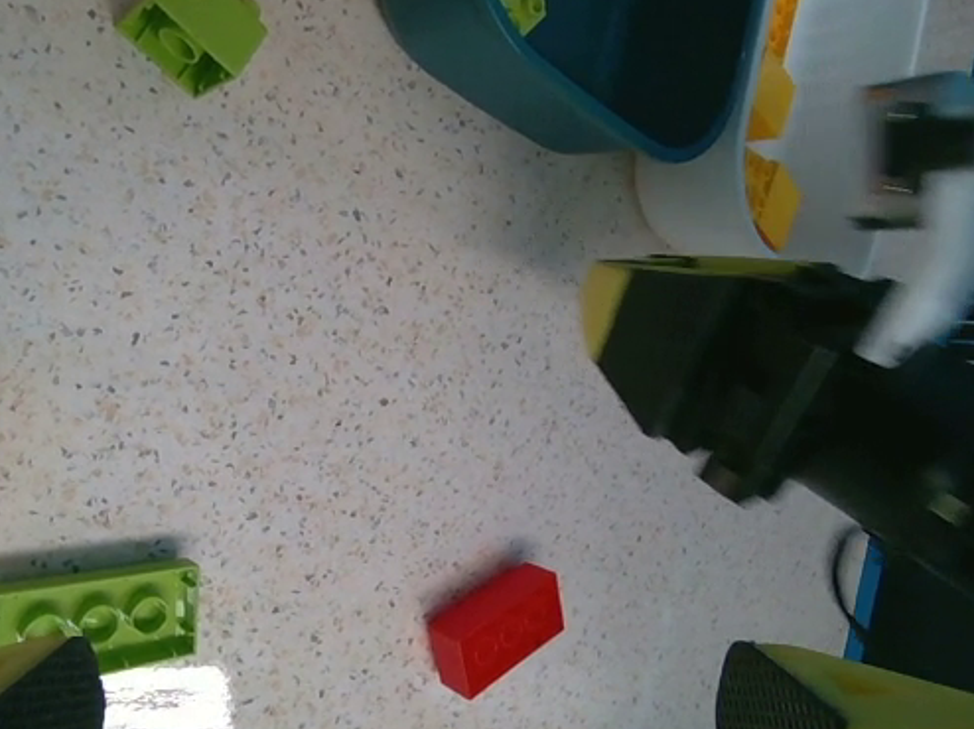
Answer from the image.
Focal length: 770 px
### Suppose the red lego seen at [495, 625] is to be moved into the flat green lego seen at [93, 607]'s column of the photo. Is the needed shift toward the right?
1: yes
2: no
2

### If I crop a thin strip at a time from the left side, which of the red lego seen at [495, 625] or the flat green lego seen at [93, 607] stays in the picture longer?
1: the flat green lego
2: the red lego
2

